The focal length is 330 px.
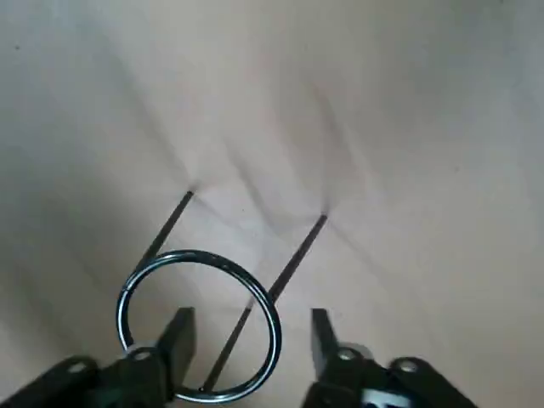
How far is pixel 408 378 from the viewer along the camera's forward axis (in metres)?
0.092

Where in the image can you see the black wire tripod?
(289, 263)

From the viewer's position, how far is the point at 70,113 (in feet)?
0.881

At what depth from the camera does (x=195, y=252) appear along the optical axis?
151mm

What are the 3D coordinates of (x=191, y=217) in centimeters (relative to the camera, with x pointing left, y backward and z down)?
(6.8, -27.6, 1.0)

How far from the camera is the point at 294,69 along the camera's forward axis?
23.8cm

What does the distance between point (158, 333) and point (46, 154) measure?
0.189m

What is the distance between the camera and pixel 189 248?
28.3cm

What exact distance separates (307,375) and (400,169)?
200 mm

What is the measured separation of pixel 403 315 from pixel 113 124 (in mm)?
286

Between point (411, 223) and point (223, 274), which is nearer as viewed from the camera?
point (411, 223)

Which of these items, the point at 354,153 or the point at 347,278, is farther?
the point at 347,278

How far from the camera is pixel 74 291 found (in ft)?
1.019

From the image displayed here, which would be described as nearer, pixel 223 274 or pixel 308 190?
pixel 308 190

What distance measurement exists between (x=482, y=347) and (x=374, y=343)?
8.7 centimetres

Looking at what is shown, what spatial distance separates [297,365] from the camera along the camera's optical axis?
11.70 inches

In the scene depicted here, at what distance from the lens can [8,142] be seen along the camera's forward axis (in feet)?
0.927

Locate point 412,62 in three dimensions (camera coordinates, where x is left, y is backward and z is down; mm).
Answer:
(-97, -227, -99)
